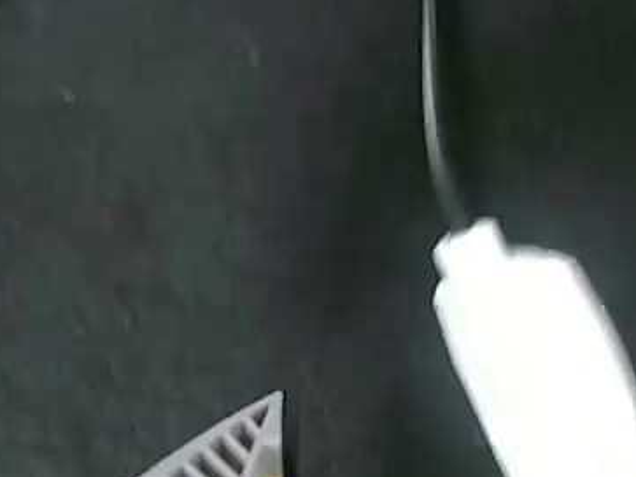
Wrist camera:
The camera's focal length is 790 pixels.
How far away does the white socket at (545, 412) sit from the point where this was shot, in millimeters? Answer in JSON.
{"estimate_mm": 118}

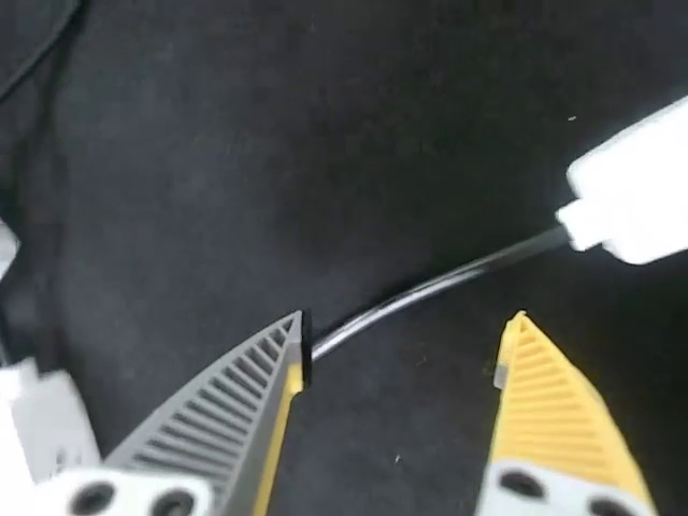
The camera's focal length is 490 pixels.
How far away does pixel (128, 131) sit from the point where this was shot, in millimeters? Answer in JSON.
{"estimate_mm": 148}

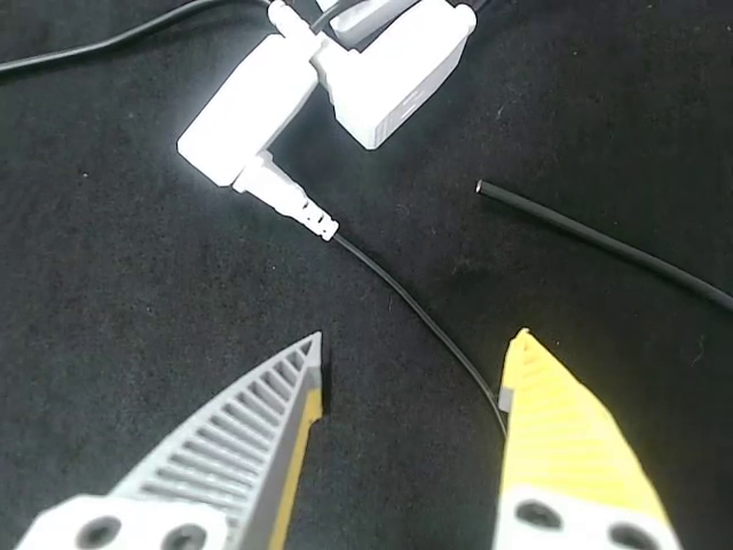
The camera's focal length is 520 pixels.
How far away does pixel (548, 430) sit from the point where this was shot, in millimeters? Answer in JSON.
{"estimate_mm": 92}

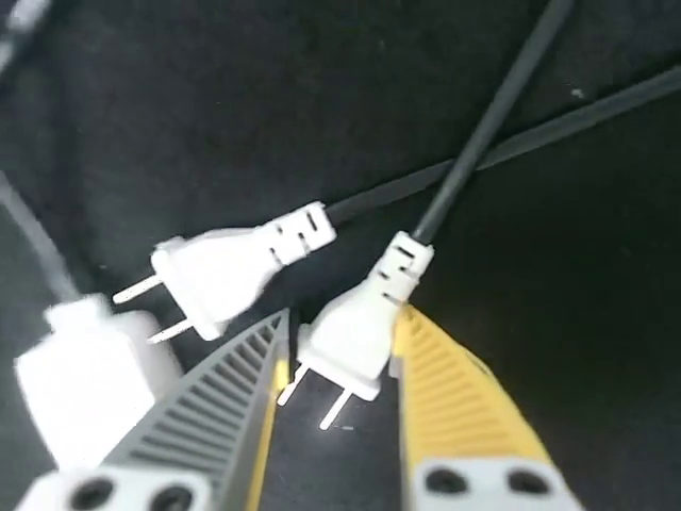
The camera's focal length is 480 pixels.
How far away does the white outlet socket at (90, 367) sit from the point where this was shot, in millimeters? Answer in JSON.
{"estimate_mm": 111}

